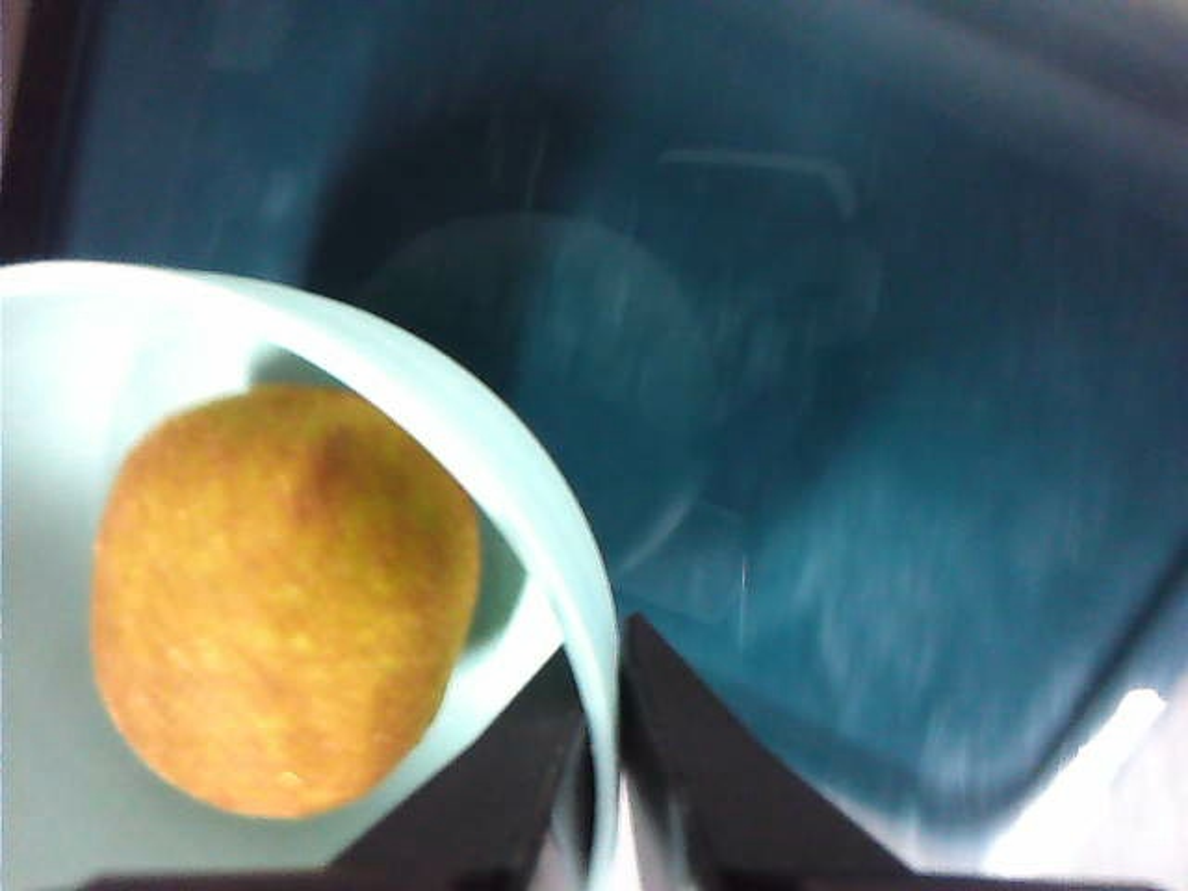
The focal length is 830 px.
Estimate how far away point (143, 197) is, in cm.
18.1
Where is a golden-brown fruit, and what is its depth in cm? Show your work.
Pixel: (286, 548)
Edges: (266, 816), (302, 386)
Span in the image = √((302 − 266)² + (816 − 386)²) = 432 px
Real span ≈ 6.4 cm
Depth = focal length × real span ÷ span in the image = 830 × 6.4 ÷ 432 = 12.3 cm
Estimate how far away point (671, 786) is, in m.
0.080
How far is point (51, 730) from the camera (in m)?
0.142
